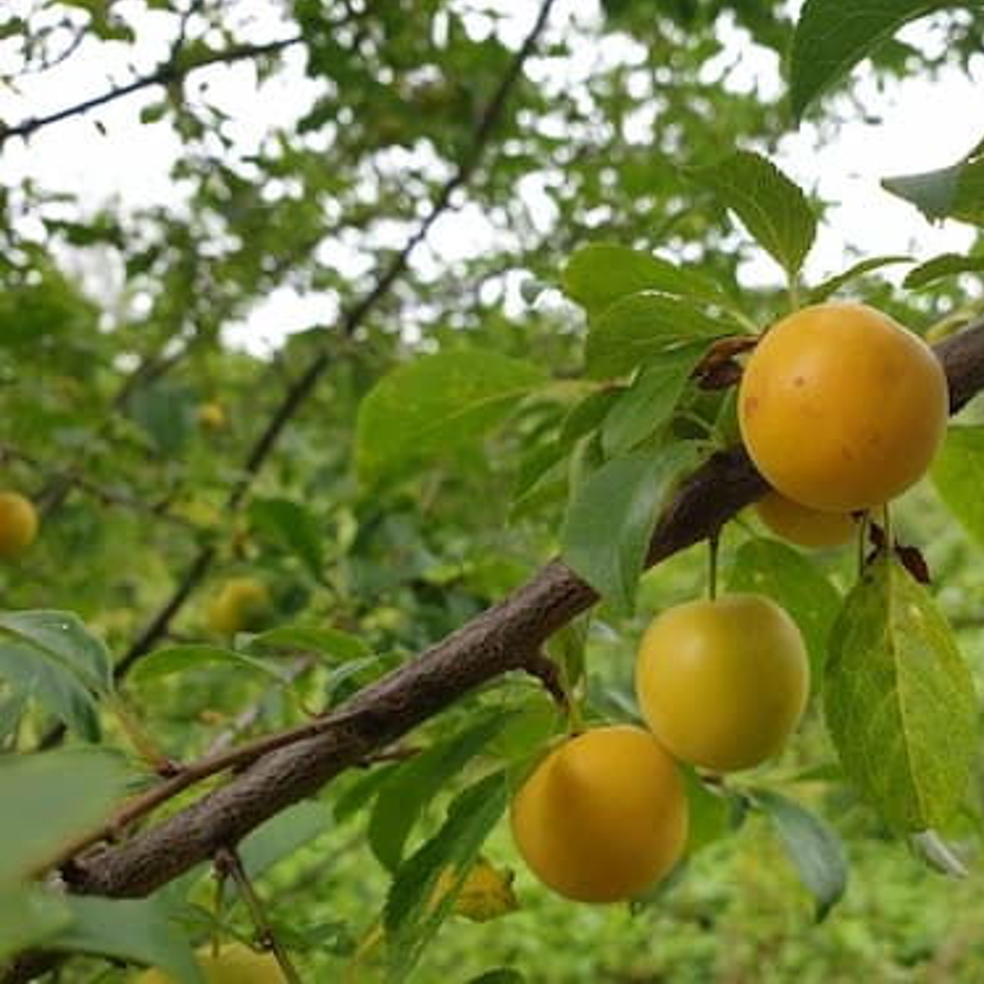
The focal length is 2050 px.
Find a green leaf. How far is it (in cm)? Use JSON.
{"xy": [901, 701], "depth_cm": 30.0}
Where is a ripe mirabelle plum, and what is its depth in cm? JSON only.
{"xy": [843, 406], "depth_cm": 28.0}
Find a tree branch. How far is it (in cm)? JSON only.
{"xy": [680, 530], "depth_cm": 30.7}
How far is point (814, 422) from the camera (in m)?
0.28
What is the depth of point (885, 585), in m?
0.31
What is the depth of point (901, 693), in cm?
30.0
